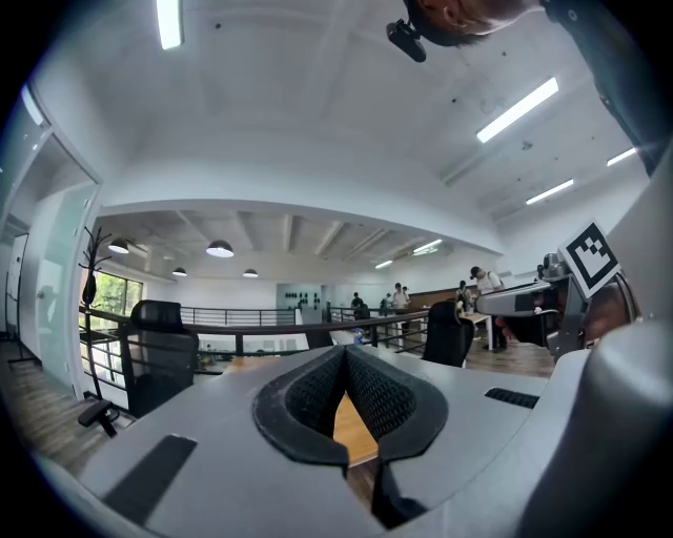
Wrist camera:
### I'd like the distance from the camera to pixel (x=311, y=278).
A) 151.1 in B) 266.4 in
B

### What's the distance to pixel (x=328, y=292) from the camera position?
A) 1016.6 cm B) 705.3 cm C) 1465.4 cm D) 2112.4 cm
B

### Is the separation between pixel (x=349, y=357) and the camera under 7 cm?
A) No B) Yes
A

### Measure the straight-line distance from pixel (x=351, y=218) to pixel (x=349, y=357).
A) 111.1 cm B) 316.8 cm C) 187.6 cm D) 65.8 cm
C

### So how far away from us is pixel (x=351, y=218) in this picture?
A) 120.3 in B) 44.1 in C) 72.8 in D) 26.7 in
C

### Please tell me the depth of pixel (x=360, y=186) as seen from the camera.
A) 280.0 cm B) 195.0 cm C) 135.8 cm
B

